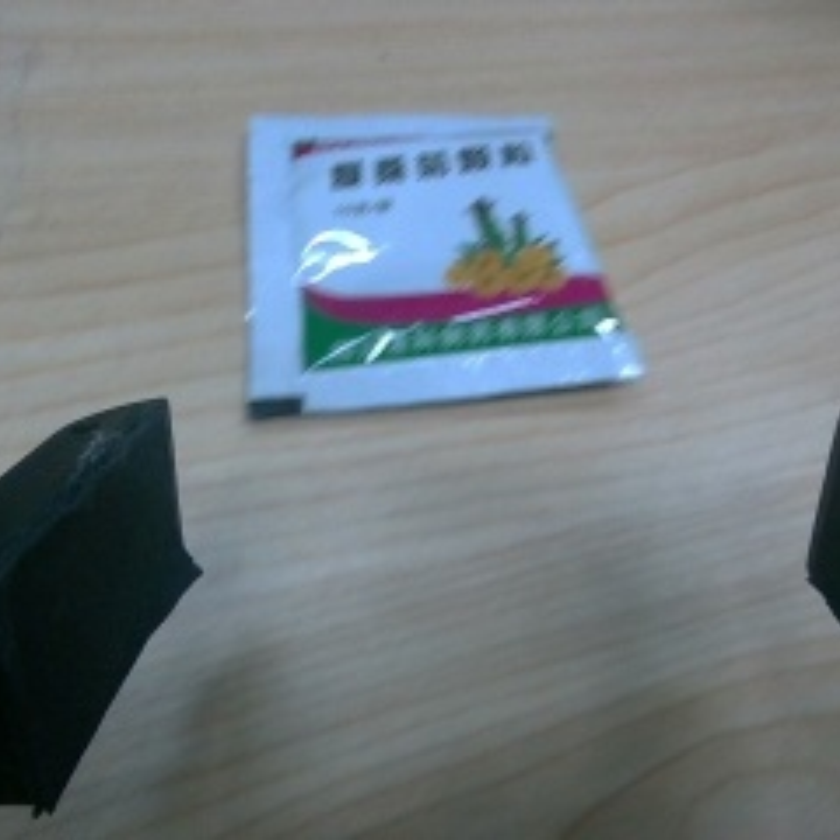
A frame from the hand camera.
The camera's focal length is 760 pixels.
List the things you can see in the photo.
A white packet with a plant picture and printed characters lies on a wood-grain surface, with two dark gripper fingers at the edges.

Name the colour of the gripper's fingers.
The gripper's fingers are black.

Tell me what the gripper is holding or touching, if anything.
Nothing

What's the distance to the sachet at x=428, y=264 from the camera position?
0.148 meters

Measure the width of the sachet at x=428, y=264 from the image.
0.069 meters

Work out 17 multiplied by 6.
17 multiplied by 6 is 102.

